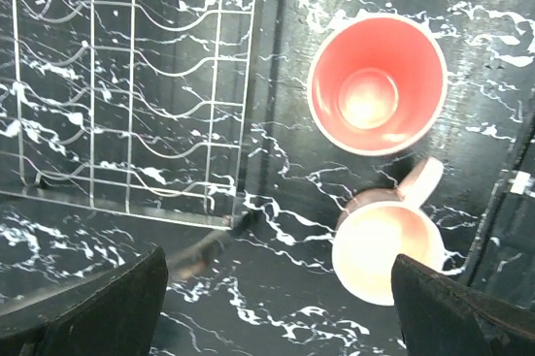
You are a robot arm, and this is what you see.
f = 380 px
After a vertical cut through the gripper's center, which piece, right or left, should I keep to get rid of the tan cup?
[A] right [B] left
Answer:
B
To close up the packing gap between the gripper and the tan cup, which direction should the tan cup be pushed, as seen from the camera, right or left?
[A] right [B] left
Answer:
B
